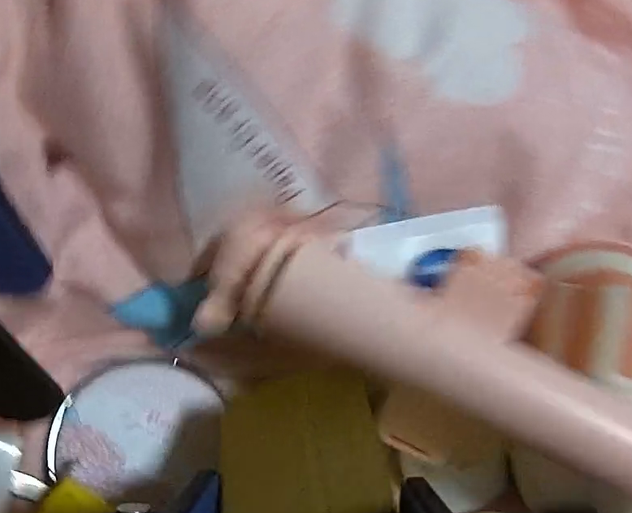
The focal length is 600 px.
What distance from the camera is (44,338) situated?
200 millimetres

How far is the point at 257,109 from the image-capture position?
179 mm

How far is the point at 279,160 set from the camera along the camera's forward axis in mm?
187

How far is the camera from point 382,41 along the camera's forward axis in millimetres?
192

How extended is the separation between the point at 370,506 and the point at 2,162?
0.142 meters

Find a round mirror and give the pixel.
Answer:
(137, 423)

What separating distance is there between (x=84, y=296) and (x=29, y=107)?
0.224ft

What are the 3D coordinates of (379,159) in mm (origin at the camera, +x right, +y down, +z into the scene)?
(20, -32, 195)

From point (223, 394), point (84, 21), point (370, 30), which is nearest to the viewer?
point (84, 21)

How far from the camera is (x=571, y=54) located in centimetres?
23.8

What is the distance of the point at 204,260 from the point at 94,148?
0.170 feet

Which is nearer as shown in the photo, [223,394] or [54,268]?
[54,268]

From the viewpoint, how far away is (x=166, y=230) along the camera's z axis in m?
0.195

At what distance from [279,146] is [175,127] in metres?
0.032

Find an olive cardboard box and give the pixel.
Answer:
[308, 472]

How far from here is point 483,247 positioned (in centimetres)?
22.2

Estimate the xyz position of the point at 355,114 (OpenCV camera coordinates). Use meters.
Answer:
(0.012, -0.046, 0.190)

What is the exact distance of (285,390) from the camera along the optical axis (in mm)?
184

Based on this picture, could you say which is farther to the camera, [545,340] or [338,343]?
[545,340]
